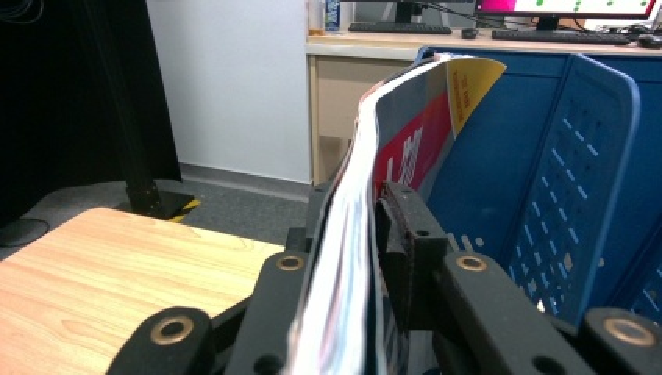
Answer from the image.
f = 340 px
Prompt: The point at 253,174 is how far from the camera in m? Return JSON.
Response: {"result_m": 1.73}

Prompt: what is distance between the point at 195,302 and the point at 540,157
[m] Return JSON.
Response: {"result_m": 0.36}

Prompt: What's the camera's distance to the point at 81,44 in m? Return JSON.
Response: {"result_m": 1.20}

